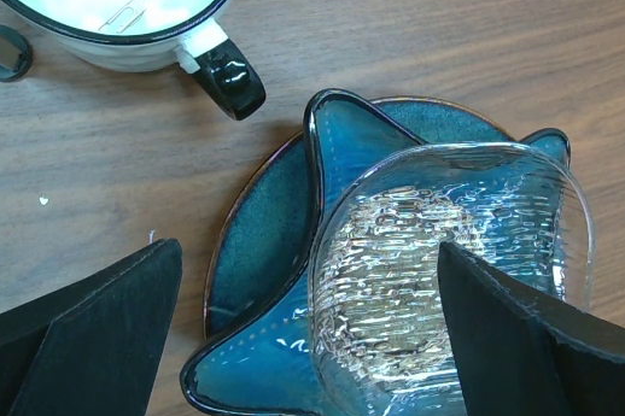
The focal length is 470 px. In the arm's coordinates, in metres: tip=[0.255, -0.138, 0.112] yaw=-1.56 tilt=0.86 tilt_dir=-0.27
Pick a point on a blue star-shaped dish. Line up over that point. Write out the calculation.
Blue star-shaped dish: pixel (252, 371)
Spot straight below the gripper: (264, 222)
Offset right in the image ≈ -0.008 m
Offset up in the image ≈ -0.064 m
Image right, in the arm's axes = (cos(yaw), sin(yaw)) = (cos(-1.56), sin(-1.56)) = (0.011, -1.000)
Image up, in the arm's axes = (-sin(yaw), cos(yaw)) = (1.000, 0.011)
Move = offset right × image right + offset up × image up = -0.008 × (0.011, -1.000) + (-0.064) × (1.000, 0.011) = (-0.064, 0.007) m
New position = tip + move = (0.255, -0.138) + (-0.064, 0.007) = (0.191, -0.131) m
Distance to move = √((-0.064)² + 0.007²) = 0.064 m
Lined up before moving (within 0.02 m)? 0.064 ≥ 0.02, so no
